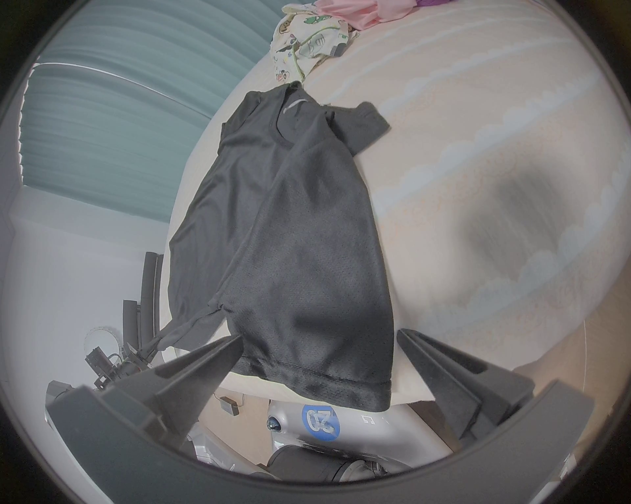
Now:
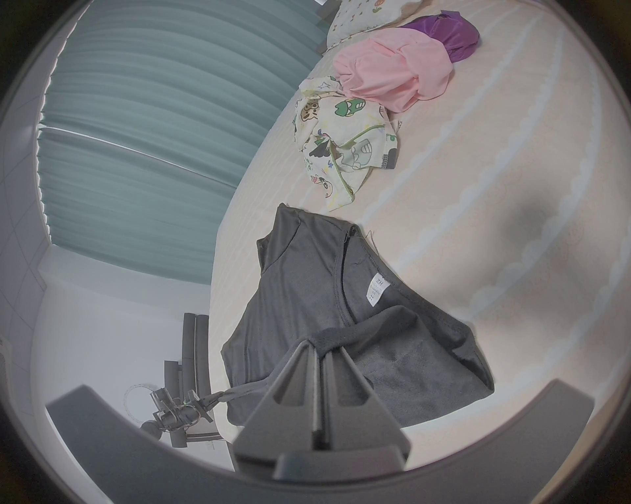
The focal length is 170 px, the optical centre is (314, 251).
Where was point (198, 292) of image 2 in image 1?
[162, 230]
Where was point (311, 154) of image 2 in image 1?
[277, 51]
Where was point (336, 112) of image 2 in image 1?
[305, 21]
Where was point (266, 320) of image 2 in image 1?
[209, 198]
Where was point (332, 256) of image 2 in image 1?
[273, 115]
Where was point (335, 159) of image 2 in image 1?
[295, 51]
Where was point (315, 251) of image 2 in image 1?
[262, 120]
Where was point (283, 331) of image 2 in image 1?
[219, 197]
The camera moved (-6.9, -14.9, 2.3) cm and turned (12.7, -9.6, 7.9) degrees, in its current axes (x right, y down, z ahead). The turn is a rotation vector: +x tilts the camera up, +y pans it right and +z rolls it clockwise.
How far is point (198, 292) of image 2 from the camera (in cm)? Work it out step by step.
Same point in image 1: (162, 230)
Lens distortion: too large to triangulate
Depth ≈ 214.6 cm
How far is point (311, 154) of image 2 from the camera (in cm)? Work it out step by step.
Same point in image 1: (277, 51)
Lens distortion: too large to triangulate
Depth ≈ 25.8 cm
